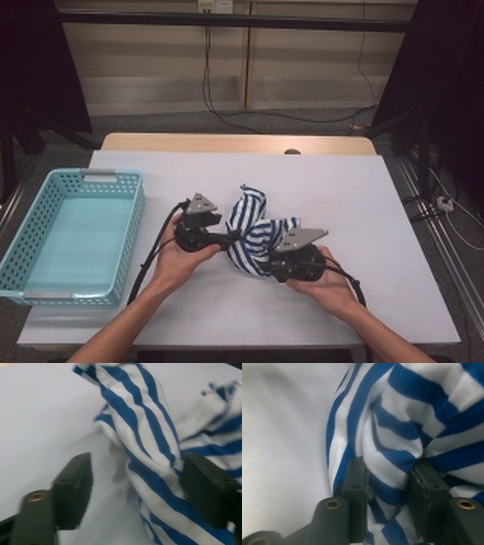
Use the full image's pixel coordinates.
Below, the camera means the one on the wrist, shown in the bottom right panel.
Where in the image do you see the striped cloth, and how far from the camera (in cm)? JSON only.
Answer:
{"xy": [458, 419], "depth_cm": 6.7}

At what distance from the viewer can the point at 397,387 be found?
0.07m

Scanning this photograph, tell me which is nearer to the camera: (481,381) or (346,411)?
(481,381)

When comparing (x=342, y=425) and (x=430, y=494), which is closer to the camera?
(x=430, y=494)

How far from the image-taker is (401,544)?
0.09m

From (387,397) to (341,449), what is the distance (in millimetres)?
46

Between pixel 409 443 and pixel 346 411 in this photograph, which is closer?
pixel 409 443

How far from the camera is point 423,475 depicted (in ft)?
0.26

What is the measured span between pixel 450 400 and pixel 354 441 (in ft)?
0.18

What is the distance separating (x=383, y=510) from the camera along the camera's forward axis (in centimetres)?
9.6

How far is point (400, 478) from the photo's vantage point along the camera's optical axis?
0.09m

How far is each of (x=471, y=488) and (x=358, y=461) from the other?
0.05 metres

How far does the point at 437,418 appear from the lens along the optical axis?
2.81 inches

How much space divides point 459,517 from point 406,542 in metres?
0.04

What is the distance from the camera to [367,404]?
99mm

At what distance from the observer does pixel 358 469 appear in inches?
3.50

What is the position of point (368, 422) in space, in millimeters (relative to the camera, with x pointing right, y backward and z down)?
(3, -100, -16)

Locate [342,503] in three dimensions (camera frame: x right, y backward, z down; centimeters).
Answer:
(-0.7, -6.8, 1.7)
